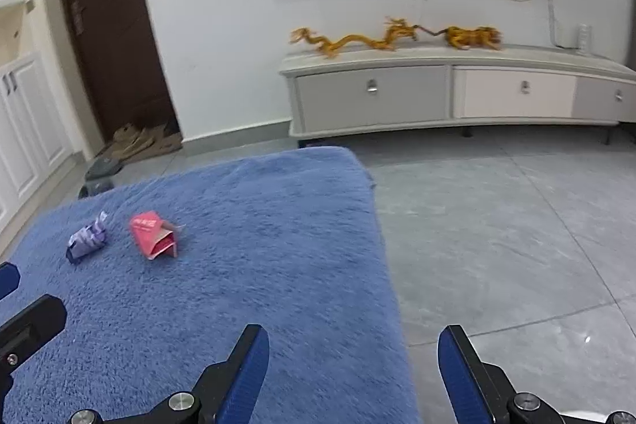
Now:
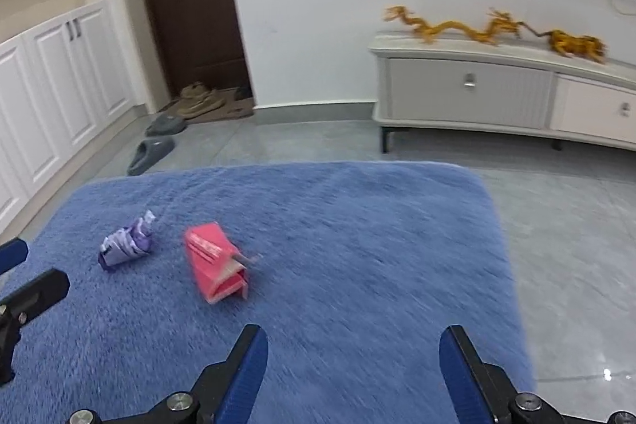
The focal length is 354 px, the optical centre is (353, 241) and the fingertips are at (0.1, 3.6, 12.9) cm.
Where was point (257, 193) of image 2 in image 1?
[181, 190]
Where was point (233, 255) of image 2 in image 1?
[164, 224]
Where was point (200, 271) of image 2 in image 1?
[142, 239]
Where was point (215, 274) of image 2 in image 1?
[152, 239]
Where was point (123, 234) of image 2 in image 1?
[84, 230]
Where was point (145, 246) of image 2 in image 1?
[102, 238]
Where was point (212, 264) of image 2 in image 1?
[149, 232]
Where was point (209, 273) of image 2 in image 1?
[148, 238]
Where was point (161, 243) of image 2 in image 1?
[113, 236]
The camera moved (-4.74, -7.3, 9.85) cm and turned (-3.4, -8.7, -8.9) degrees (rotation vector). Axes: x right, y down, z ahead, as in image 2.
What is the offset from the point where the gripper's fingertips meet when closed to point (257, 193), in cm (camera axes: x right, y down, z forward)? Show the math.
Same point in image 1: (181, 190)
Lens distortion: too large to triangulate
Depth ≈ 35.1 cm
Right of the camera ≈ -9.8 cm
Down from the camera ≈ -4.9 cm
From the fingertips = (right, down, depth) - fingertips = (-9.8, -4.9, 35.1) - (0.1, 3.6, 12.9) = (-9.9, -8.5, 22.2) cm
Would the fingertips close on that exact spot? no
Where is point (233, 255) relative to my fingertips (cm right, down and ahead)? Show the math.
Same point in image 1: (164, 224)
Lens distortion: too large to triangulate
Depth ≈ 24.7 cm
Right of the camera ≈ -8.7 cm
Down from the camera ≈ 1.1 cm
From the fingertips = (right, down, depth) - fingertips = (-8.7, 1.1, 24.7) - (0.1, 3.6, 12.9) = (-8.8, -2.5, 11.8) cm
Would the fingertips close on that exact spot? no
